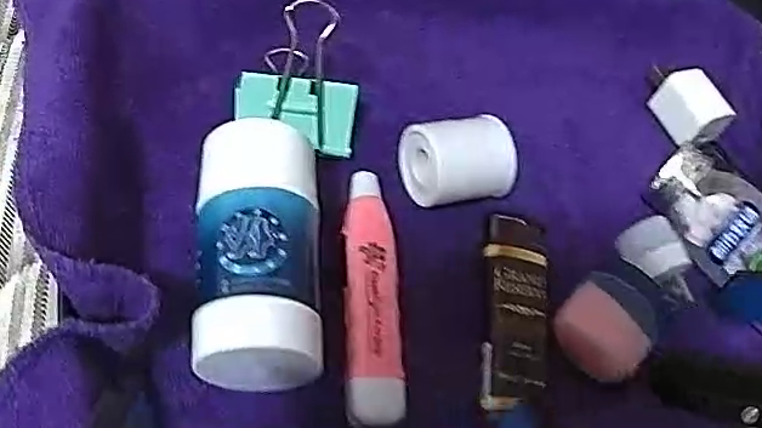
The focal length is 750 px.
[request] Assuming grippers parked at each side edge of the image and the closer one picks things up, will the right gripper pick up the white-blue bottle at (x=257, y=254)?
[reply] no
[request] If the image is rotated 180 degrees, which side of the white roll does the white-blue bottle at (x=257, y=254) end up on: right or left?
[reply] right
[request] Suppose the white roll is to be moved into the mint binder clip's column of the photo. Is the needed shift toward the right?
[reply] no
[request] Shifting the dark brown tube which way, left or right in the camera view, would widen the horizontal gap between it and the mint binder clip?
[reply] right
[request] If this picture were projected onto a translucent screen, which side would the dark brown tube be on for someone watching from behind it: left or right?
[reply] left
